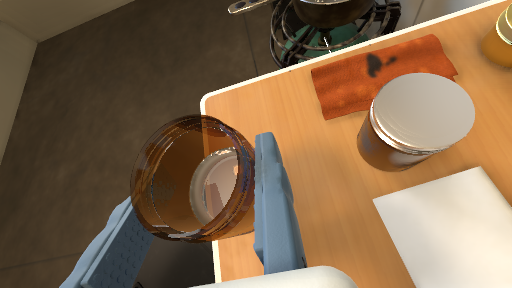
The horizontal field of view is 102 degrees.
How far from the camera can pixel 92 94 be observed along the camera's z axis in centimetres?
150.3

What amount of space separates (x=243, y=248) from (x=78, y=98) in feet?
6.118

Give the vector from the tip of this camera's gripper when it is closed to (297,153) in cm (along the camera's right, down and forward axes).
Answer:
(5.2, 0.9, 13.6)

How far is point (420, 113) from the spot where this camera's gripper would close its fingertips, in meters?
0.134

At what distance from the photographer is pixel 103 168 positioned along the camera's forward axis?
1.246 meters

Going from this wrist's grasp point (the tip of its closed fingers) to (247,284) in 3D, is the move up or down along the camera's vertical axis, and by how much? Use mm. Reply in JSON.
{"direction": "down", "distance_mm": 31}

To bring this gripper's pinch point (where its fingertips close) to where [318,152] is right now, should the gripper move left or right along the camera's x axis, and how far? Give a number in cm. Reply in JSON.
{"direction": "right", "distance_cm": 7.7}

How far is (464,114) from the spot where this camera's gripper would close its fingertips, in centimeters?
15.8

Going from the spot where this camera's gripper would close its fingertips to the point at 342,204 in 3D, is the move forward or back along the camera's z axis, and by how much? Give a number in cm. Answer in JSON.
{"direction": "forward", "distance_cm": 10.3}

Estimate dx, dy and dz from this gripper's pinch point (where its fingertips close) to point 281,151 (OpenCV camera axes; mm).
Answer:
(32, 7, 142)

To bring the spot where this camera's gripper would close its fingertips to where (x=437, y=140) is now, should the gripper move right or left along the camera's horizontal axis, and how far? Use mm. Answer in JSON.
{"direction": "right", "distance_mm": 133}

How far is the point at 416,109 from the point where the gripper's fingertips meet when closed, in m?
0.133

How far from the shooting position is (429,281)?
197 mm

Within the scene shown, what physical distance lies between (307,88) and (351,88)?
2.27 inches

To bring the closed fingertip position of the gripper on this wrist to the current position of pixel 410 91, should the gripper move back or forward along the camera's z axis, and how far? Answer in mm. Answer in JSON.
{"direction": "forward", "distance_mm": 37}

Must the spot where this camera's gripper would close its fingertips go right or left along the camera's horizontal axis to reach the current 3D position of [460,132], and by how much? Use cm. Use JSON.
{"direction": "right", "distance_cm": 14.8}

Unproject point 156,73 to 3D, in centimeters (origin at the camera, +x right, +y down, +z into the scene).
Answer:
(-66.4, -47.0, 140.2)

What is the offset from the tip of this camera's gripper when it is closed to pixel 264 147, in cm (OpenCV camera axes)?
(0.2, -0.1, -2.1)

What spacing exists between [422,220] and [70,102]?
2059mm

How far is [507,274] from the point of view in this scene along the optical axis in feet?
0.602
